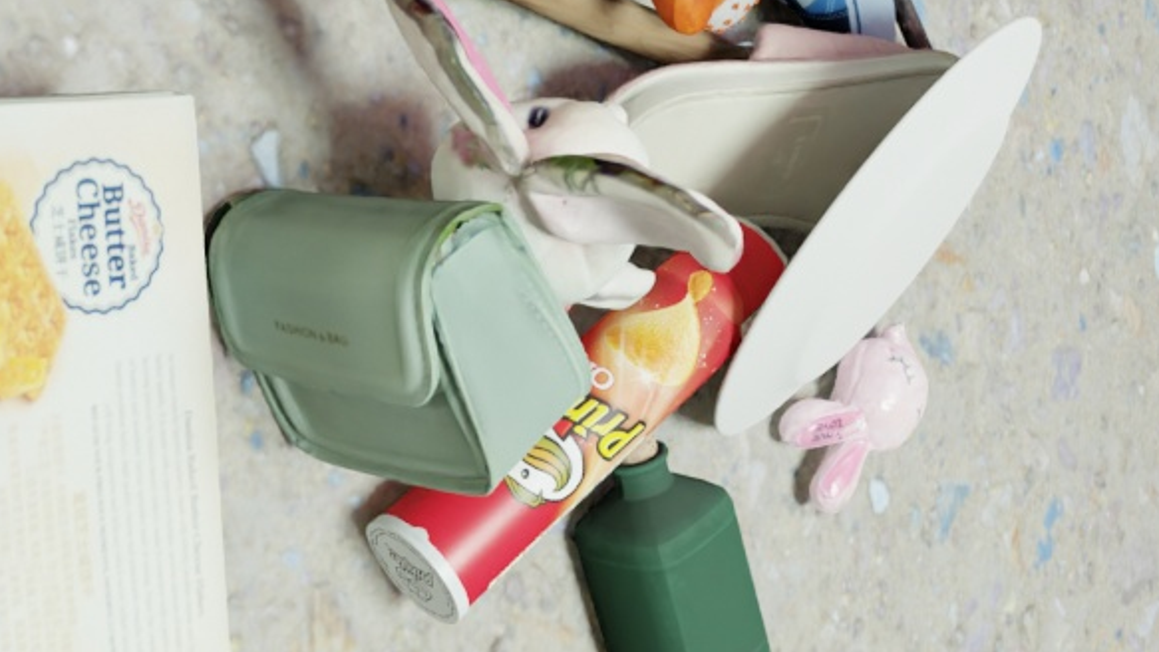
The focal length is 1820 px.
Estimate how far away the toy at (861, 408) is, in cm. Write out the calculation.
Edge pixels: (806, 496), (928, 383)
Physical span across the view ≈ 8.7 cm
Span in the image = √((928 − 806)² + (496 − 383)²) = 166 px
Depth = focal length × physical span / span in the image = 1820 × 8.7 / 166 = 95.4 cm
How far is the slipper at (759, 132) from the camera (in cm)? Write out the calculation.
Edge pixels: (606, 96), (939, 78)
Physical span across the view ≈ 15.8 cm
Span in the image = √((939 − 606)² + (96 − 78)²) = 333 px
Depth = focal length × physical span / span in the image = 1820 × 15.8 / 333 = 86.4 cm
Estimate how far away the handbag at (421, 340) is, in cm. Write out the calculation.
Edge pixels: (221, 340), (580, 340)
Physical span across the view ≈ 13.0 cm
Span in the image = 580 − 221 = 359 px
Depth = focal length × physical span / span in the image = 1820 × 13.0 / 359 = 65.9 cm
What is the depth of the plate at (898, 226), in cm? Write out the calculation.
Edge pixels: (1040, 26), (722, 431)
Physical span across the view ≈ 24.3 cm
Span in the image = √((1040 − 722)² + (431 − 26)²) = 515 px
Depth = focal length × physical span / span in the image = 1820 × 24.3 / 515 = 85.9 cm
